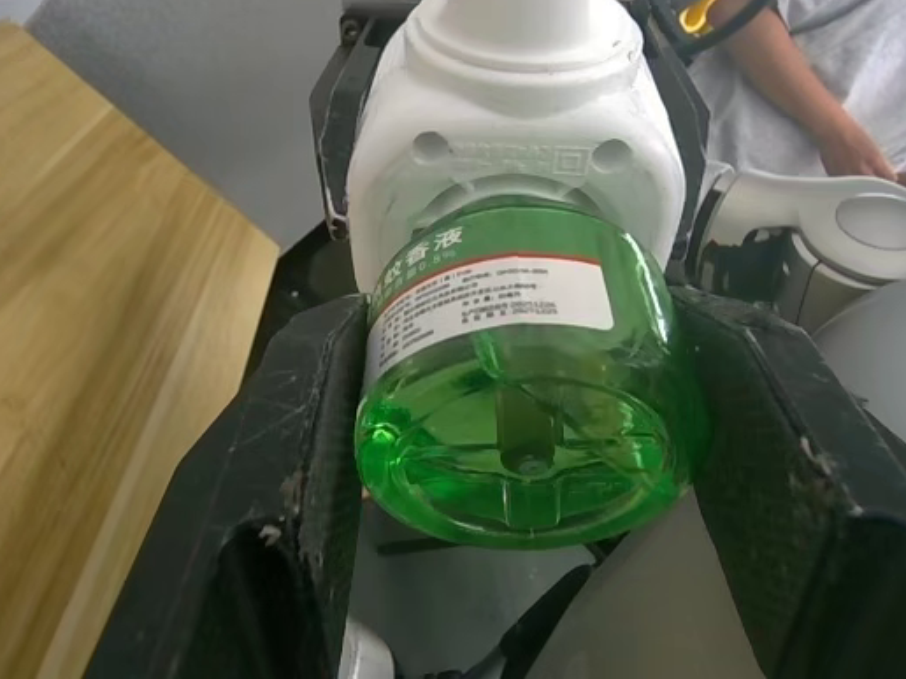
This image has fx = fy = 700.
> Is the bottle's width under 20 millimeters? Answer yes or no.
no
